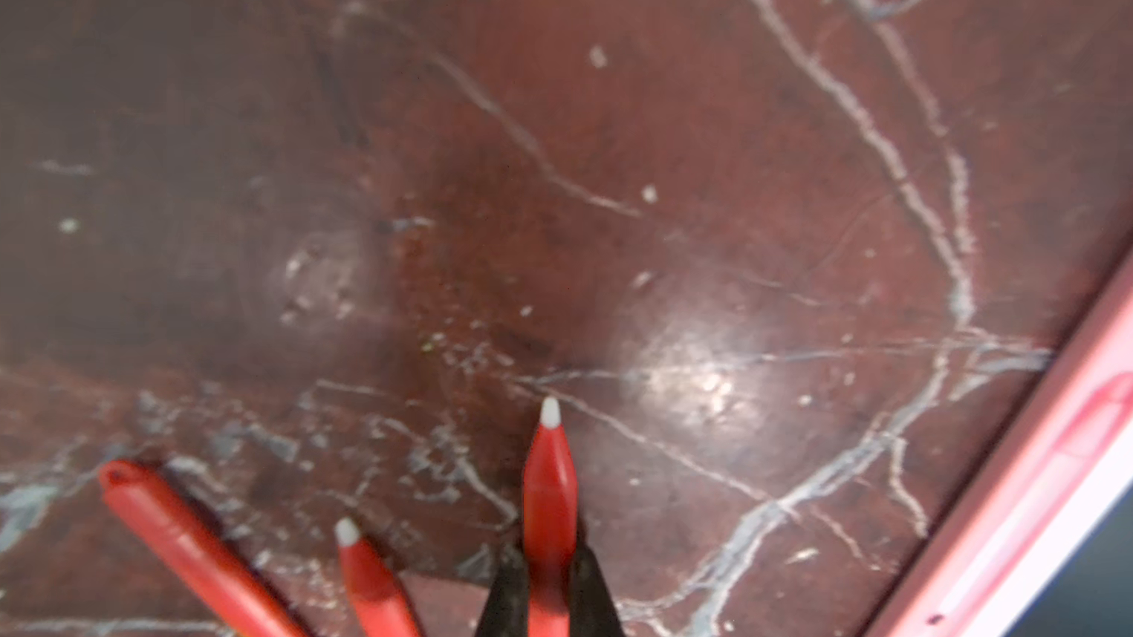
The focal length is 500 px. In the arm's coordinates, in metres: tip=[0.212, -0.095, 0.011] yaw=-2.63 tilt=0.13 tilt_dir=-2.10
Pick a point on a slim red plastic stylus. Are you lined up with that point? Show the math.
Slim red plastic stylus: pixel (548, 481)
Spot straight below the gripper: (547, 565)
Error right in the image ≈ 0.000 m
Error up in the image ≈ 0.022 m
Image right, in the arm's axes = (cos(yaw), sin(yaw)) = (cos(-2.63), sin(-2.63)) = (-0.872, -0.490)
Image up, in the arm's axes = (-sin(yaw), cos(yaw)) = (0.490, -0.872)
Move = error right × image right + error up × image up = 0.000 × (-0.872, -0.490) + 0.022 × (0.490, -0.872) = (0.011, -0.019) m
New position = tip + move = (0.212, -0.095) + (0.011, -0.019) = (0.223, -0.114) m
Distance to move = √(0.011² + (-0.019)²) = 0.022 m
Lined up (within 0.02 m)? 0.022 ≥ 0.02, so no
